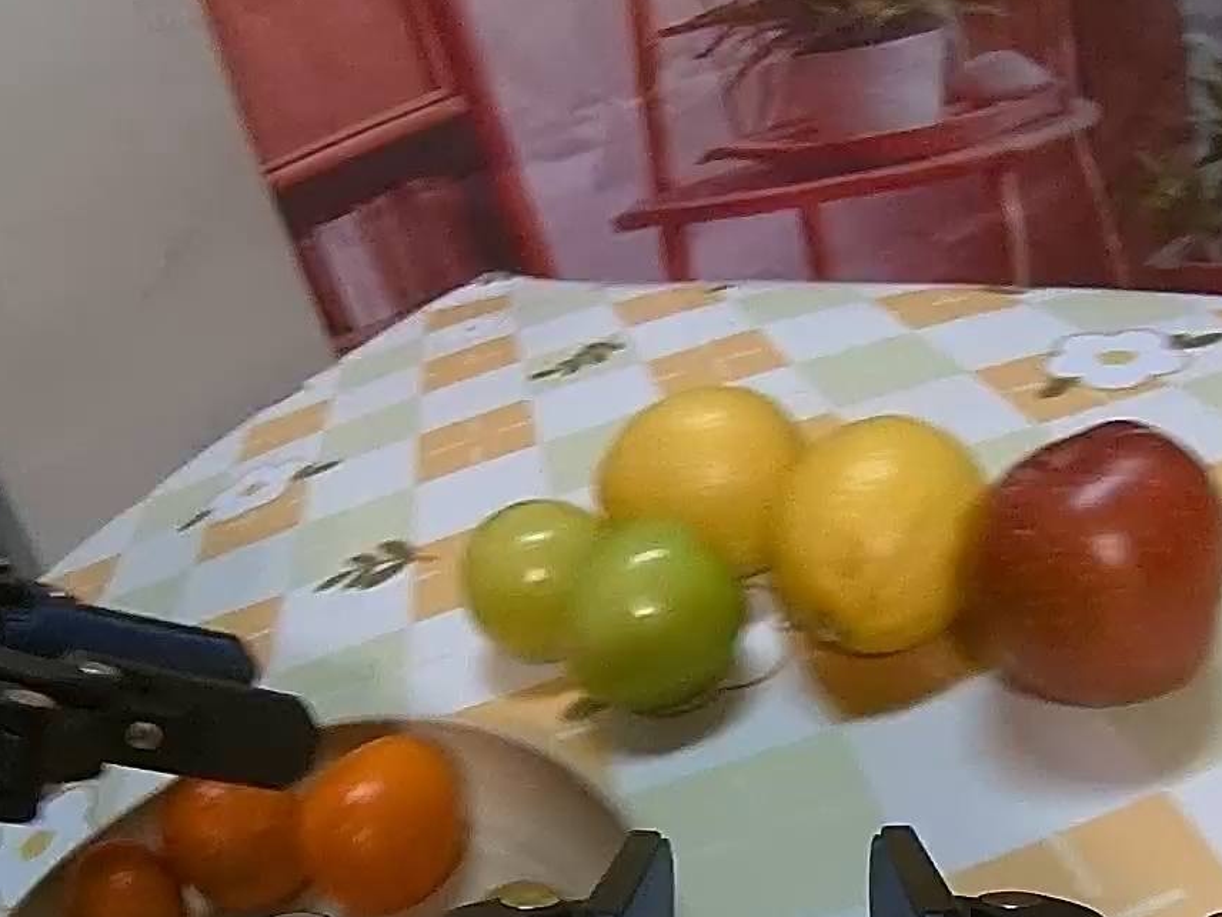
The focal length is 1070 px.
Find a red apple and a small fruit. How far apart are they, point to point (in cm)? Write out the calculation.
Red apple: pixel (1099, 574), depth ~ 20.3 cm
Small fruit: pixel (386, 819), depth ~ 21.1 cm
Gap across the image ~ 15.4 cm
Depth gap = 21.1 - 20.3 = 0.8 cm
Straight-line distance = sqrt(gap across the image**2 + depth gap**2) = sqrt(15.4**2 + 0.8**2) = 15.4 cm
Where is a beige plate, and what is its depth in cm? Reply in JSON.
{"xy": [536, 819], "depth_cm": 22.7}
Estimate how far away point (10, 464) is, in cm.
110.7
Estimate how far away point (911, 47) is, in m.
0.838
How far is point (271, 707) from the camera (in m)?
0.186
